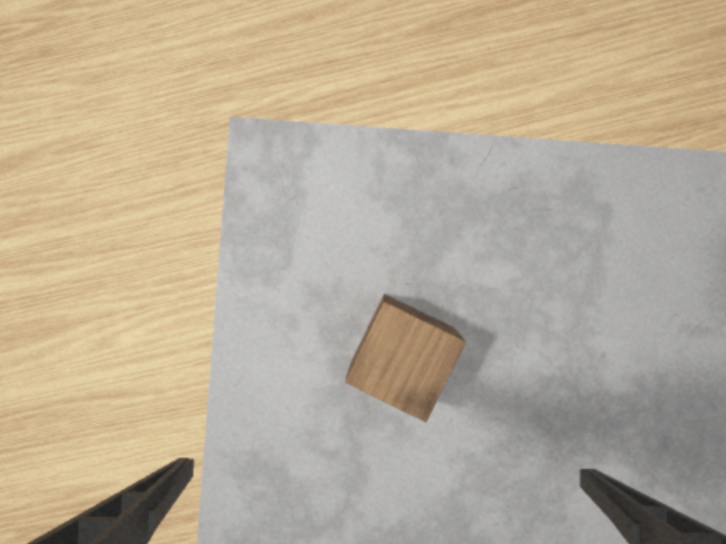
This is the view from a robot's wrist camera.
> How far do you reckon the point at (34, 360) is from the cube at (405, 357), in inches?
9.1 inches
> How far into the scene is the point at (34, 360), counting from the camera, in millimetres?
339 millimetres
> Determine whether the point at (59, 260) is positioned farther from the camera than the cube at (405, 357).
yes
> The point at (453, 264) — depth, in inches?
12.8 inches
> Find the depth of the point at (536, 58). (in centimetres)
31.7 centimetres
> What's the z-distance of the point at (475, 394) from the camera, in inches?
12.9 inches
